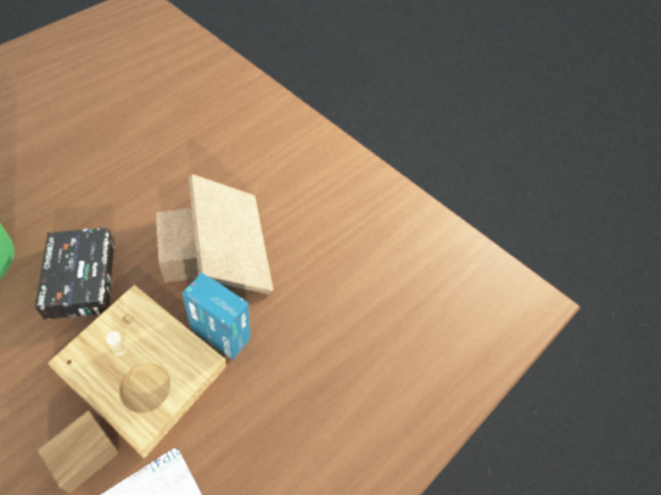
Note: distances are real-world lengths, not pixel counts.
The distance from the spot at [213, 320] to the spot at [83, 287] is 13cm.
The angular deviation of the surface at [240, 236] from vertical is 53 deg.
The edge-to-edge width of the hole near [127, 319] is 1cm.
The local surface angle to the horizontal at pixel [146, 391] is 0 deg.
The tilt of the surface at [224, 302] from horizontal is 0 deg.
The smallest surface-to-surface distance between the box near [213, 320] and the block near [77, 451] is 10cm.
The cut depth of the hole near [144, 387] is 1cm.
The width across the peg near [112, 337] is 1cm.
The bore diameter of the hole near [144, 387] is 4cm.
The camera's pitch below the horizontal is 56 deg.
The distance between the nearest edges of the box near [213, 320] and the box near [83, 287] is 8cm.
